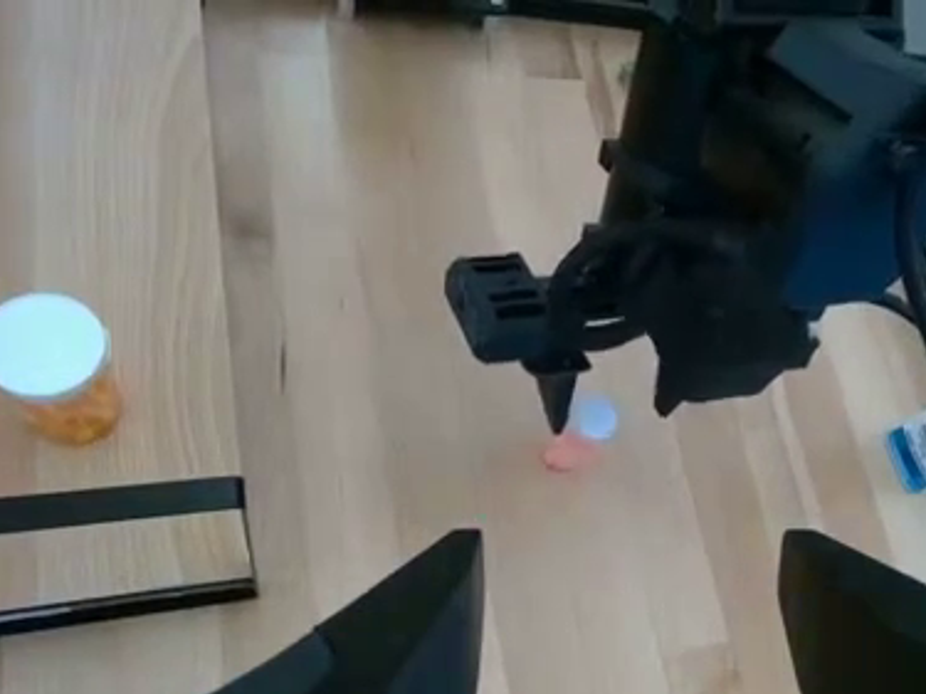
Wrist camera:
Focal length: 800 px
> find the forward offset of the small pink white-capped bottle located at column 576, row 445 from the fingertips along the gripper's pointing direction
I need it in meters. Roughly is fine.
0.32 m
